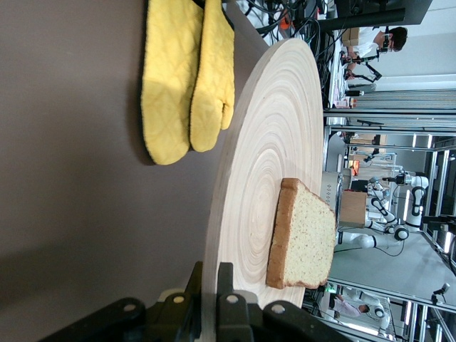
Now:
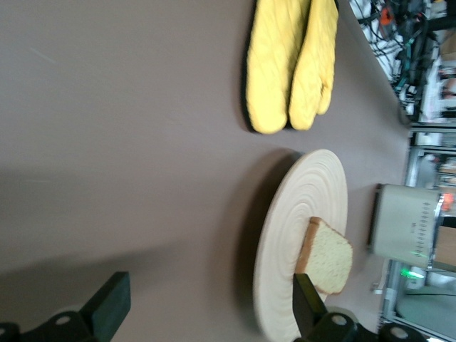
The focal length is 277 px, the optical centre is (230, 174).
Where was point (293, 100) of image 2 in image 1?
[192, 129]
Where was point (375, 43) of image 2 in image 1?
hidden
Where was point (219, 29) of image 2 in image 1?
[106, 77]
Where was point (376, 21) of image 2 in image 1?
[276, 27]
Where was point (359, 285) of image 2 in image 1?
hidden
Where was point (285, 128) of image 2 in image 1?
[188, 152]
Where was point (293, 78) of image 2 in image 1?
[191, 108]
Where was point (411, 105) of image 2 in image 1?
hidden
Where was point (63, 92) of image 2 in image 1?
out of view
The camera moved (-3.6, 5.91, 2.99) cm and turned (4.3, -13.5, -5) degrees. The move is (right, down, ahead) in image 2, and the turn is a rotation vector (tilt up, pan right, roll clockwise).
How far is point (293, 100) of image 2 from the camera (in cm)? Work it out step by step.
In image 1: (192, 129)
Lens distortion: small
Without the rotation = (192, 129) rotated by (-4.3, 13.5, 5) degrees = (261, 150)
Shift in y = 150 - 100 = 50 px
Pixels from centre = 150 - 174 = -24 px
Depth = (focal length · move down - pixels from centre · move ahead) / shift = (277 · 5.91 - (-24) · 2.99) / 50 = (1637.07 - (-71.76)) / 50 = 1708.83 / 50 = 34.2 cm
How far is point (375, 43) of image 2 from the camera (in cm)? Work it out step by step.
In image 1: hidden, so can't triangulate
Depth by eye ≈ 69.8 cm
